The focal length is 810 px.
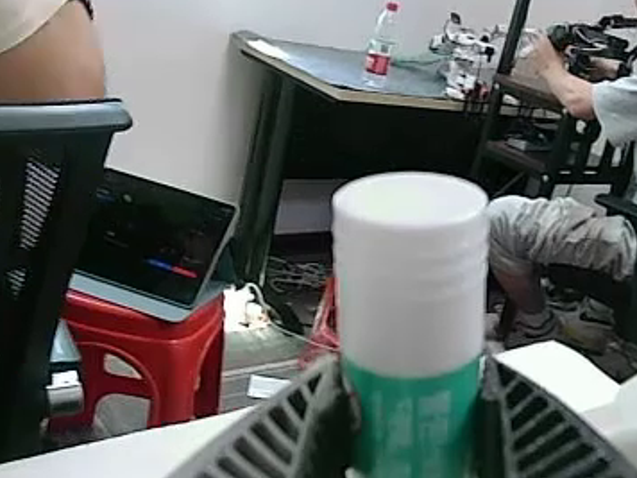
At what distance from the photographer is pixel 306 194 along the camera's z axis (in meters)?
2.841

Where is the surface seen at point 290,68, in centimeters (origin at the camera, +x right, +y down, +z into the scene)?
(-7.9, -49.2, 235.5)

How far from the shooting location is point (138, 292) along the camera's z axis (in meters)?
1.410

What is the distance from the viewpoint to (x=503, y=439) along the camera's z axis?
107 mm

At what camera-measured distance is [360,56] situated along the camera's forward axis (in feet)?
9.020

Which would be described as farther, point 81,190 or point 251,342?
point 251,342

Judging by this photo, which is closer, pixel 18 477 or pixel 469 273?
pixel 469 273

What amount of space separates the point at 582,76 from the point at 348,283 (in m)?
2.089

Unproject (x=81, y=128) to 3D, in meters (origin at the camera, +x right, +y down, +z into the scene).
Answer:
(-0.174, -0.083, 0.626)

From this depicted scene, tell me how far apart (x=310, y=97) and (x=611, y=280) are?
3.753ft

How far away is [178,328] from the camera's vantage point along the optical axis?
4.417ft

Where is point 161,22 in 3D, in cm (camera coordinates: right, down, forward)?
(-46.0, -64.3, 246.6)

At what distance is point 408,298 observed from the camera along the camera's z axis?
0.366ft

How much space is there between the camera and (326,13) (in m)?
2.736

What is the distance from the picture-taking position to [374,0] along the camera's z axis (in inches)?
110.73

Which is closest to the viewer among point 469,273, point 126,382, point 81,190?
point 469,273

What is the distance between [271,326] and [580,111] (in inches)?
42.28

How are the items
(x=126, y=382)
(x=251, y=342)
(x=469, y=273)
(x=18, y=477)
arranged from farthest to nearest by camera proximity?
(x=251, y=342) > (x=126, y=382) > (x=18, y=477) > (x=469, y=273)

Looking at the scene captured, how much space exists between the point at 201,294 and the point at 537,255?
0.923 metres

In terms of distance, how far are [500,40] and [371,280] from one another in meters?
2.552

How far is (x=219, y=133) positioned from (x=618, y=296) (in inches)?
55.21

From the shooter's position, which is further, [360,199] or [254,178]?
[254,178]

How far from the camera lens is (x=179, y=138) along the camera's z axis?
2.638 meters
